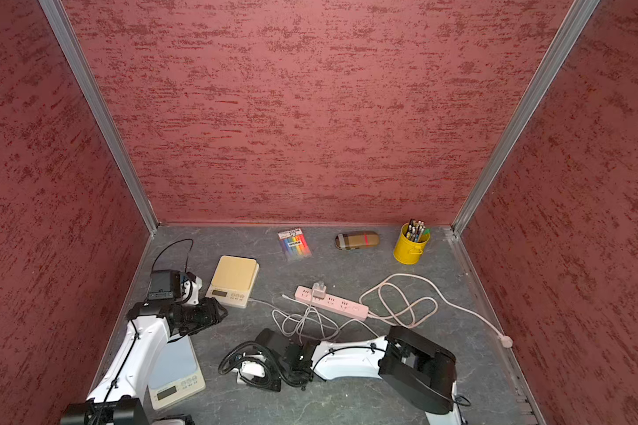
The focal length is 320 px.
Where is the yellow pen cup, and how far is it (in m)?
(407, 251), 1.071 m
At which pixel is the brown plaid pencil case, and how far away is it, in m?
(358, 238), 1.177 m
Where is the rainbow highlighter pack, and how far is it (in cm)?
(295, 243), 115.1 cm
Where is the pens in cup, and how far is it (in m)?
(415, 230), 0.992 m
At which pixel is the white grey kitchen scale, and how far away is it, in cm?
(185, 379), 84.6 cm
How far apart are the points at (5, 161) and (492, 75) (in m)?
1.151
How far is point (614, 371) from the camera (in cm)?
66.6
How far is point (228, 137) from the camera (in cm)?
97.7
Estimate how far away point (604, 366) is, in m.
0.687
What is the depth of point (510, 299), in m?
0.983
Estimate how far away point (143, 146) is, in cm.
101.2
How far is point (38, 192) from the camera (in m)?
0.702
